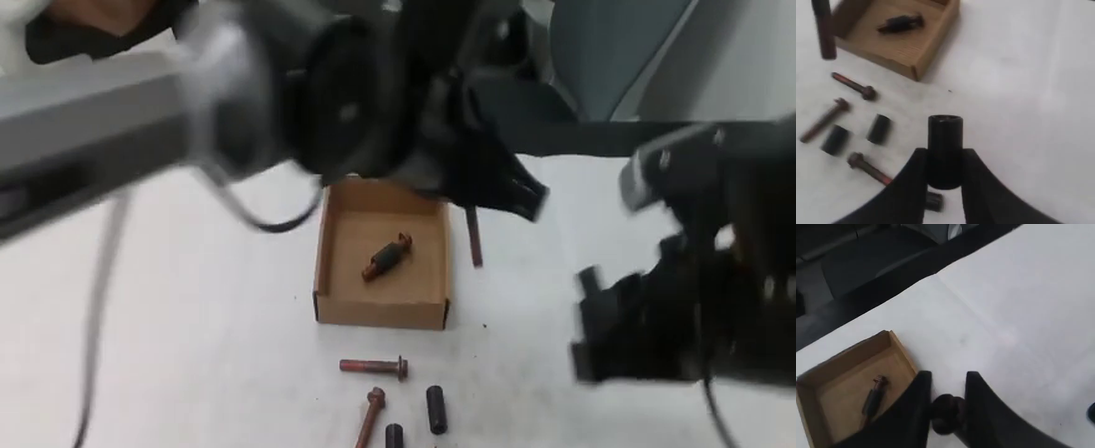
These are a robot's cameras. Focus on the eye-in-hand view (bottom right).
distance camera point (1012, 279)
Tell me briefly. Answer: It's about 46.7 centimeters away.
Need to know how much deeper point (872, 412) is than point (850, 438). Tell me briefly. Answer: Roughly 27.0 centimeters farther from the camera.
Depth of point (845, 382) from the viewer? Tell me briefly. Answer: Its depth is about 36.7 centimeters.
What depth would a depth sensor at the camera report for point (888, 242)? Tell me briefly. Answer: It's 101.3 centimeters away.
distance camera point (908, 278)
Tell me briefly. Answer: The camera is 48.5 centimeters from point (908, 278).
